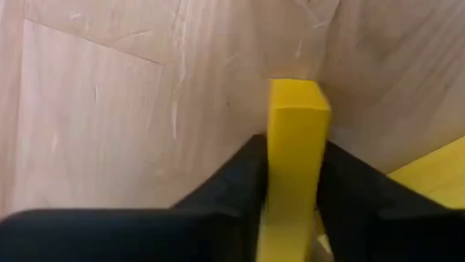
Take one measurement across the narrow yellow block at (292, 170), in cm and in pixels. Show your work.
Physical size ≈ 1.4 cm
Endpoints: (268, 169), (319, 173)
Size in the image = sqrt((319 - 268)^2 + (173 - 169)^2) = 51 px
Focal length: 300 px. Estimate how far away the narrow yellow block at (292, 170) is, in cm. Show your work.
Depth = focal length * physical size / size in the image = 300 * 1.4 / 51 = 8.2 cm
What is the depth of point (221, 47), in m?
0.088
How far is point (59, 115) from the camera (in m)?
0.099
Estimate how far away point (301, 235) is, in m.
0.090
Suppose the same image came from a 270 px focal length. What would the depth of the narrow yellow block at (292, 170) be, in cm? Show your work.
Depth = focal length * physical size / size in the image = 270 * 1.4 / 51 = 7.4 cm
